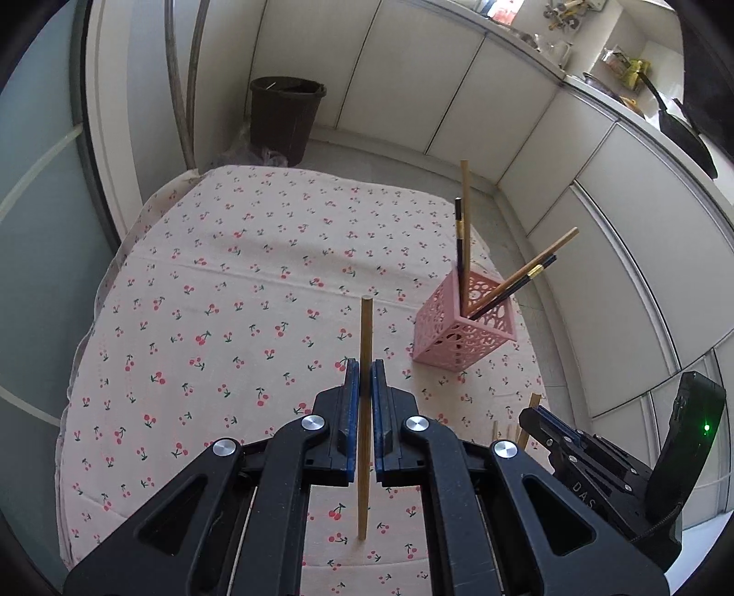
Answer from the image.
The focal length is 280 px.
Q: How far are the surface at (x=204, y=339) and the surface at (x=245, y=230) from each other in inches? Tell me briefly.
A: Somewhere around 6.4 in.
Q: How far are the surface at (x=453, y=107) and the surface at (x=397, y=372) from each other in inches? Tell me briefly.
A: Somewhere around 42.9 in.
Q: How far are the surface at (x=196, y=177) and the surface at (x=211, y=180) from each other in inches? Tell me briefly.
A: Somewhere around 2.3 in.
